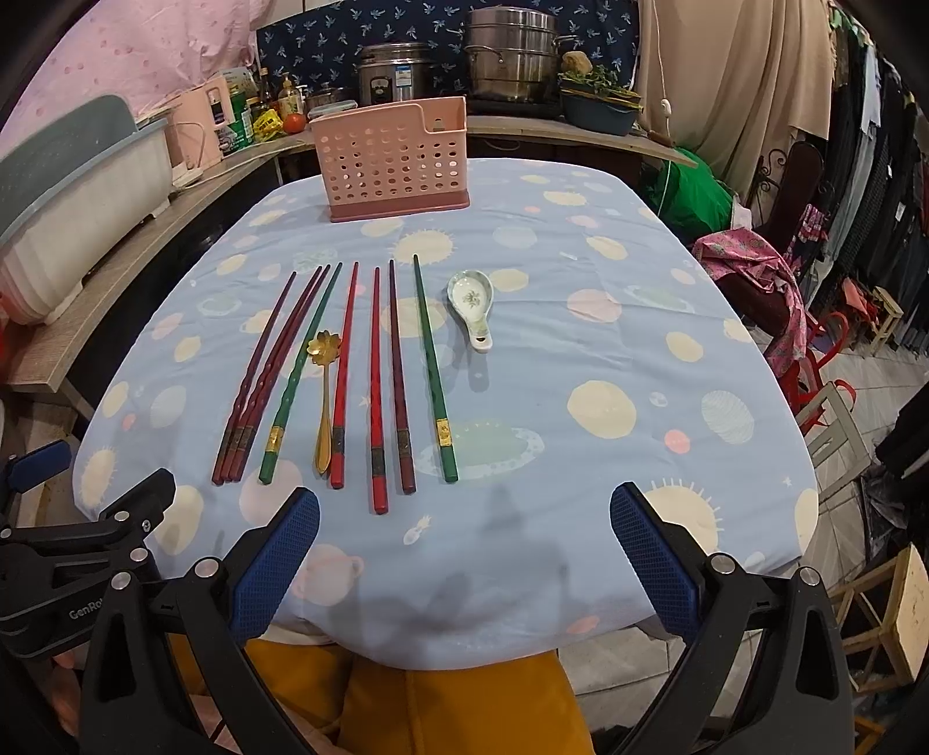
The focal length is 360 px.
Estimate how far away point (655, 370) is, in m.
0.25
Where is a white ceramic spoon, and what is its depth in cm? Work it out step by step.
Location: (473, 305)
Edge pixels: (450, 312), (489, 312)
Apparent span = 489 - 450 = 39 px
True span ~ 3.1 cm
Depth = focal length * true span / apparent span = 360 * 3.1 / 39 = 28.6 cm
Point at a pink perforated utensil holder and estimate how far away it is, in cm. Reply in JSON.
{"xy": [395, 160], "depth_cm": 35.9}
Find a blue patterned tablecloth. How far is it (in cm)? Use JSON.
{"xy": [610, 324], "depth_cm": 27.5}
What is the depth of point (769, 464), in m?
0.19
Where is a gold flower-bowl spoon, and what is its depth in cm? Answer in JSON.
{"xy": [323, 395], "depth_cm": 23.9}
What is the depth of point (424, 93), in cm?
85.5
